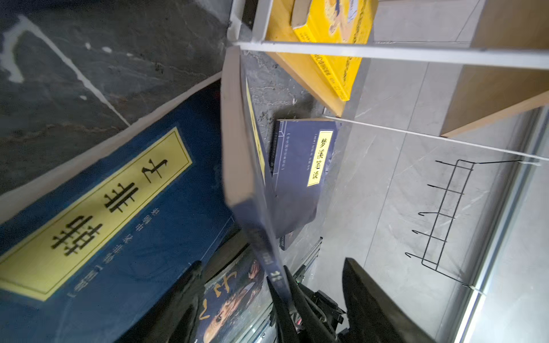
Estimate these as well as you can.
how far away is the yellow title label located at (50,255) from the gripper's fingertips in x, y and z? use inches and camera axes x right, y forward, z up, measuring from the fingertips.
[-3.8, -0.4, 0.5]
